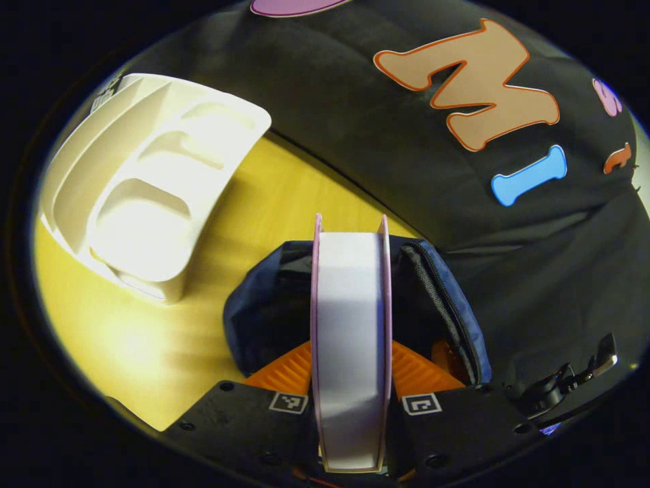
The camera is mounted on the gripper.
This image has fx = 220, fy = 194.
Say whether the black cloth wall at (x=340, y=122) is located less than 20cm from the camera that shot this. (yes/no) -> no
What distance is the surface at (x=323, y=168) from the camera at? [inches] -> It's 21.5in away.
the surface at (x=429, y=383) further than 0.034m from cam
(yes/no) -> yes
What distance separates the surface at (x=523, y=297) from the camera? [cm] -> I'd say 43.8cm.
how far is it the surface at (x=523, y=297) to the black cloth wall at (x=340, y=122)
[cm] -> Straight line: 74.6cm.
